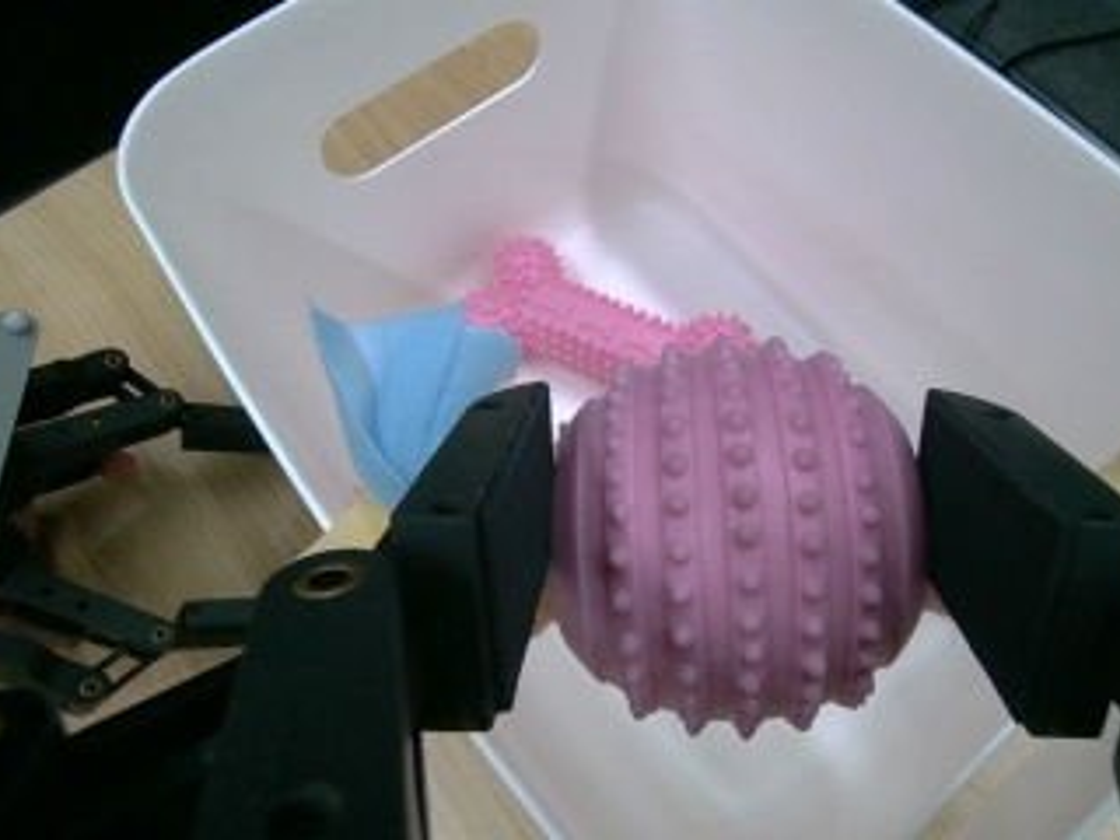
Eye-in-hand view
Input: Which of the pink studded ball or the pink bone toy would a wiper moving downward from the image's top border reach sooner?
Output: The pink bone toy
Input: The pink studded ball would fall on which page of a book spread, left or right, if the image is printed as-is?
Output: Right
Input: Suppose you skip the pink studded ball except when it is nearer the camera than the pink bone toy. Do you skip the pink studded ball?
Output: No
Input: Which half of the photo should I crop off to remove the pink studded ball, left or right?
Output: Right
